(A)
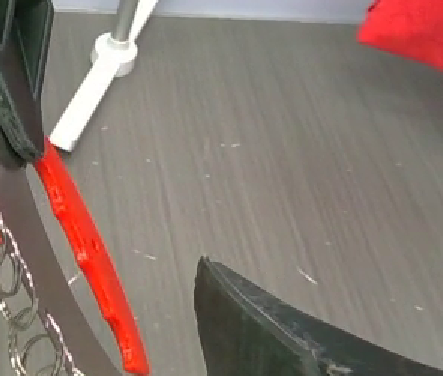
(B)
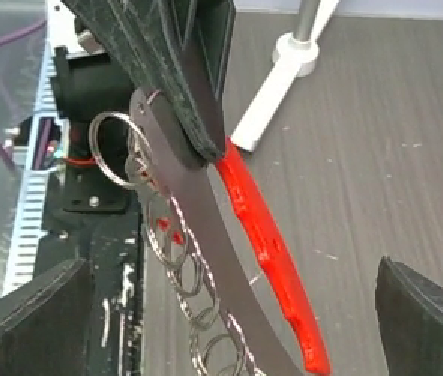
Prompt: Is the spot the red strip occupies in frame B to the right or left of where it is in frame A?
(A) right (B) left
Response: (A)

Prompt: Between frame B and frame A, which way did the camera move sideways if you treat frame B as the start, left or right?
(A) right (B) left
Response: (A)

